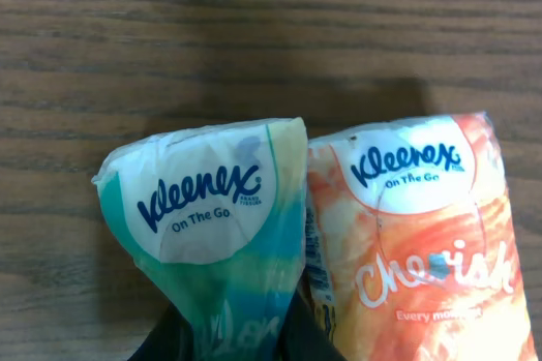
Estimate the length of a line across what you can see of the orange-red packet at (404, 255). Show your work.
Physical span ≈ 5.5 cm
Opposite edges: (308, 273), (513, 236)
Span in the image = √((513 - 308)² + (273 - 236)²) = 208 px
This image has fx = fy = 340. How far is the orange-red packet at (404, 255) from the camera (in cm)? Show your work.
Distance from the camera = focal length × physical span / span in the image = 340 × 5.5 / 208 = 9.0 cm
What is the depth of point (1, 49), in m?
0.109
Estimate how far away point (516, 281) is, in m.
0.089
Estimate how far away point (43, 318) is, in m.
0.108
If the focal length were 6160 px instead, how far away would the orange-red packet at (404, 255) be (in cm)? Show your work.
Distance from the camera = focal length × physical span / span in the image = 6160 × 5.5 / 208 = 162.9 cm
